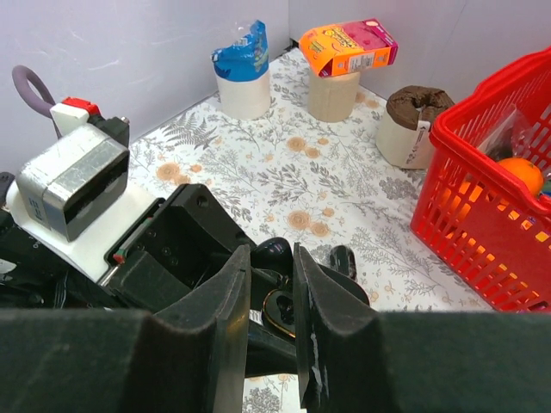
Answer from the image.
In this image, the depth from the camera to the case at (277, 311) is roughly 18.5 centimeters.
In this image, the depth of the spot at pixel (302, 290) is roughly 9.6 centimeters.
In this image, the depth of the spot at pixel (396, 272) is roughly 54.7 centimeters.
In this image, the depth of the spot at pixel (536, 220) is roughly 35.0 centimeters.
